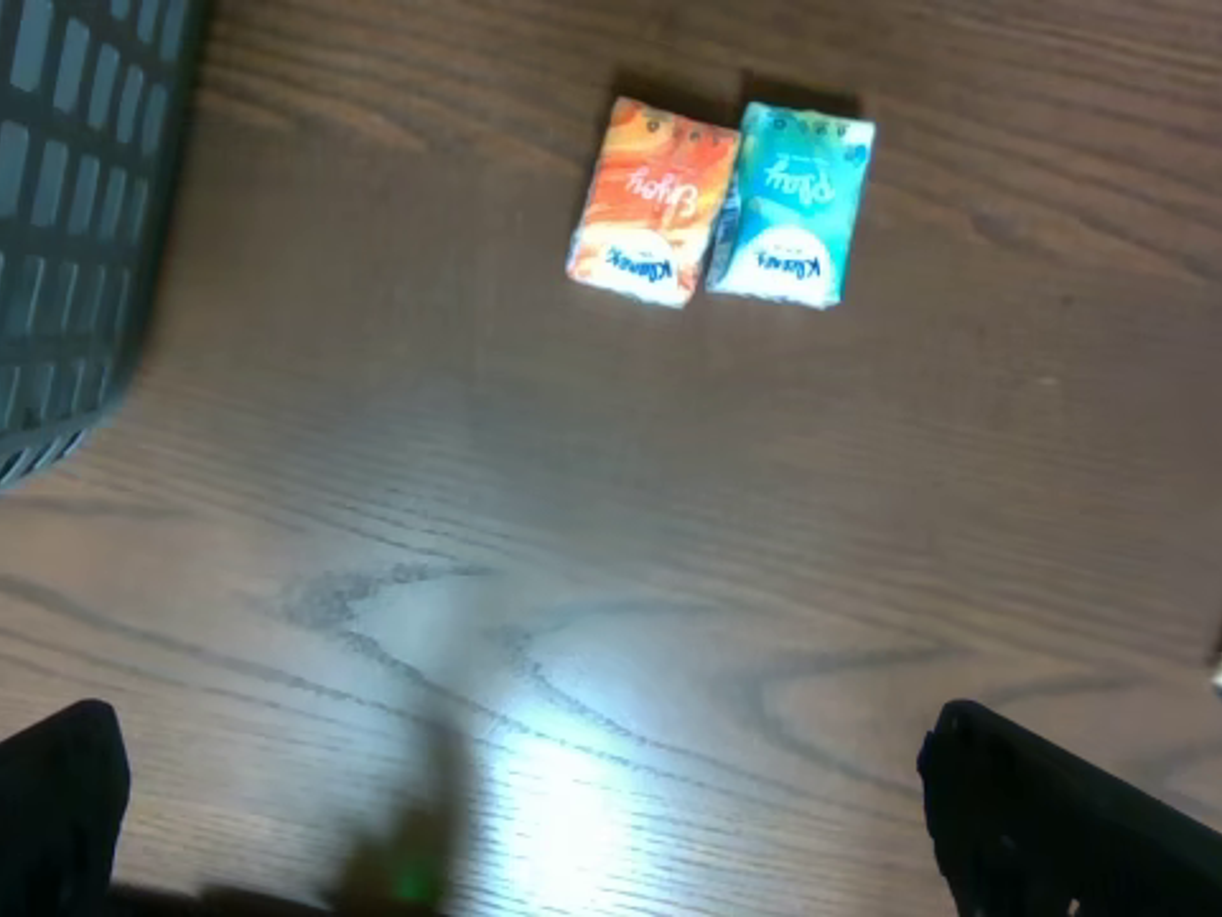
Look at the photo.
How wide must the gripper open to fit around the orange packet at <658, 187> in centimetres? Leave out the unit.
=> 5.0
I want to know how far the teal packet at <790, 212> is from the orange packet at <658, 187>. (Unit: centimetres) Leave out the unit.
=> 5.3
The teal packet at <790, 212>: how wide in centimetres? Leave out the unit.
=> 5.0
